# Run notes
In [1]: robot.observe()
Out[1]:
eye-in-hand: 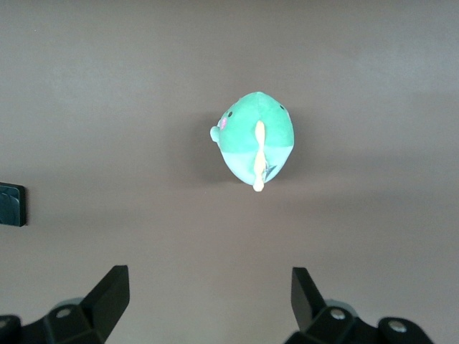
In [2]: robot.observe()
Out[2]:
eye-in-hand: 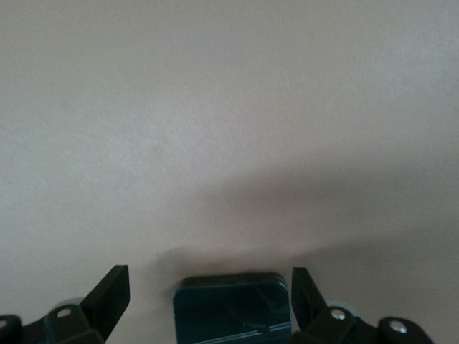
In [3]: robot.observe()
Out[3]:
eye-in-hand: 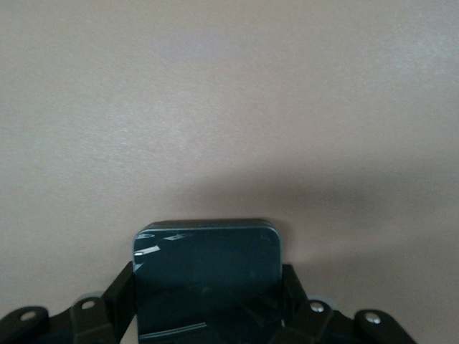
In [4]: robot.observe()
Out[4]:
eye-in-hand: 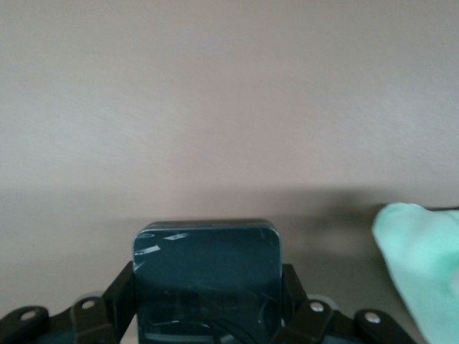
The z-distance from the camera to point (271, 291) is 145 mm.
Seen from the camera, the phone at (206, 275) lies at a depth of 149 mm.
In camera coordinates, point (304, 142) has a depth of 205 mm.
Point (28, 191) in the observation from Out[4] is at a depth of 200 mm.
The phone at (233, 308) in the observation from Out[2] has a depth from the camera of 173 mm.
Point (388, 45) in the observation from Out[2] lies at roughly 176 mm from the camera.
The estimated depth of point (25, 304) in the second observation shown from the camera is 196 mm.
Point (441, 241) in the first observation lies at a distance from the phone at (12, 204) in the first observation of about 874 mm.
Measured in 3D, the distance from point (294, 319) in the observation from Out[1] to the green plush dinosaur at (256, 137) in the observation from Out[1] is 466 mm.
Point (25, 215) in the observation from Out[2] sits 194 mm from the camera.
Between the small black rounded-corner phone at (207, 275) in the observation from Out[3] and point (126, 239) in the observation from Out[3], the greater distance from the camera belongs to point (126, 239) in the observation from Out[3].
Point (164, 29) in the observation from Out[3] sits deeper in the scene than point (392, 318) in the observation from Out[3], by 52 mm.
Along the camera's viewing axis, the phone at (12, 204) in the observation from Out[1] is 554 mm out.
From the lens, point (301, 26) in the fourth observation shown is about 202 mm away.
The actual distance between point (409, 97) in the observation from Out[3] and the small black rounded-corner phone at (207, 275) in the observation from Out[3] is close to 141 mm.
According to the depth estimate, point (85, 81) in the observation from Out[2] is 190 mm from the camera.
